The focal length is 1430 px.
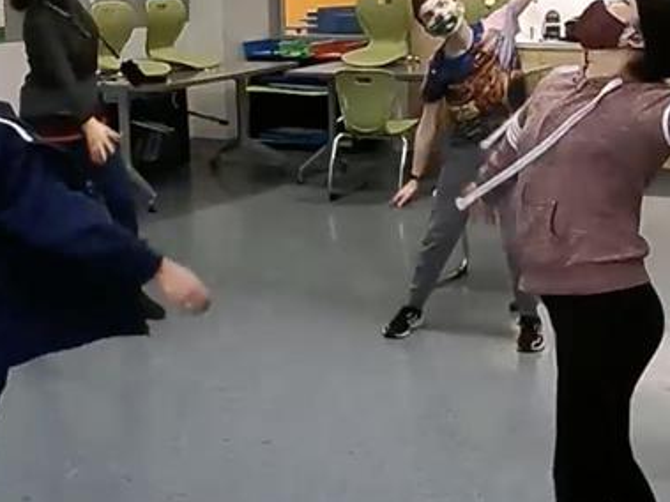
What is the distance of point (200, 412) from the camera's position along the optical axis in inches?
178

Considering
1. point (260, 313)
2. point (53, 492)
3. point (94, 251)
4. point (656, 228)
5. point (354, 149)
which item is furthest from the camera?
point (354, 149)

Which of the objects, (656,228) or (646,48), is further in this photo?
(656,228)

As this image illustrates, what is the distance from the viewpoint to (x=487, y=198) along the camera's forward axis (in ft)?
9.31

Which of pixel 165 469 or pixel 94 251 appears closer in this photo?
pixel 94 251

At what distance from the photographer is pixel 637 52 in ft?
8.57

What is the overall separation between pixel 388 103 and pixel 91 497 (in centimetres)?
444

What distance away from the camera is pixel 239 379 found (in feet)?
16.0

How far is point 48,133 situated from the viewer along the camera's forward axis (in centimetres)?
532

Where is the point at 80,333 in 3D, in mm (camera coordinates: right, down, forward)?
(-469, 151, 2629)

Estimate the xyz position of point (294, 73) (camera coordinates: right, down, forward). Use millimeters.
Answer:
(-244, -1063, 8576)

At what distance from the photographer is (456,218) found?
516cm

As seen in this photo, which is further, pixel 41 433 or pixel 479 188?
pixel 41 433

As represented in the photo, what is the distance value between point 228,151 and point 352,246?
2.88 metres

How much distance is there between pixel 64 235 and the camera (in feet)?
7.93

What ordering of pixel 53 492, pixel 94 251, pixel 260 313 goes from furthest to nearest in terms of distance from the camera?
pixel 260 313 > pixel 53 492 > pixel 94 251

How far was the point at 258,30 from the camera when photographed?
1012 cm

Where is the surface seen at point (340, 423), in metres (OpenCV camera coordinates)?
(0.02, 0.53, 4.40)

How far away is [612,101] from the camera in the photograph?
2.59m

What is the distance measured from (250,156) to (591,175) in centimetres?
684

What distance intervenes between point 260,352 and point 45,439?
1.08m

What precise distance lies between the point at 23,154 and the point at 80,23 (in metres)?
2.92

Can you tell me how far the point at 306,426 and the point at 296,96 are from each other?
5066 mm
